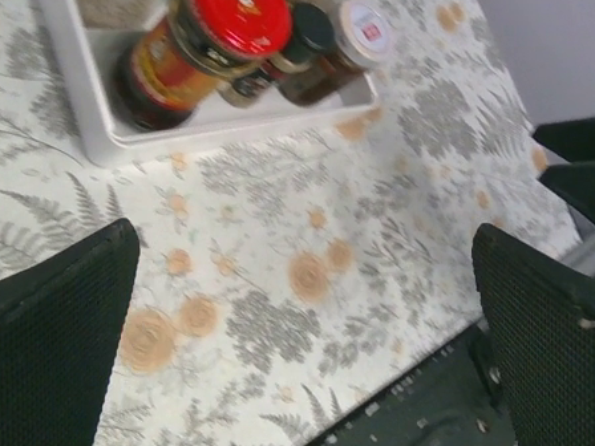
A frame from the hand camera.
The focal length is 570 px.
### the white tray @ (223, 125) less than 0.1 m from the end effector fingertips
no

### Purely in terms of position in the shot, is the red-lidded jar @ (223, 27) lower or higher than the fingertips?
higher

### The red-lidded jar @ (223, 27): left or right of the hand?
left

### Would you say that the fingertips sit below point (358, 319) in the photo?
no

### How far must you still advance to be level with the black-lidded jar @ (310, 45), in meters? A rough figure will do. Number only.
0.24

